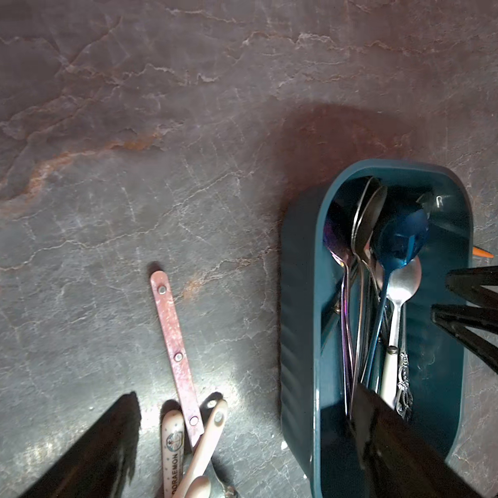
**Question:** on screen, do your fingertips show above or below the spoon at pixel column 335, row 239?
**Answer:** below

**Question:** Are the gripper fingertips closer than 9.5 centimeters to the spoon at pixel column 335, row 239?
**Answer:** no

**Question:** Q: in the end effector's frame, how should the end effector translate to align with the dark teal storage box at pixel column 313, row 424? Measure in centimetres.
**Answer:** right by 4.1 centimeters; down by 8.5 centimeters

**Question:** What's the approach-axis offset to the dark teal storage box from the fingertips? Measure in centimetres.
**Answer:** 4.8 centimeters

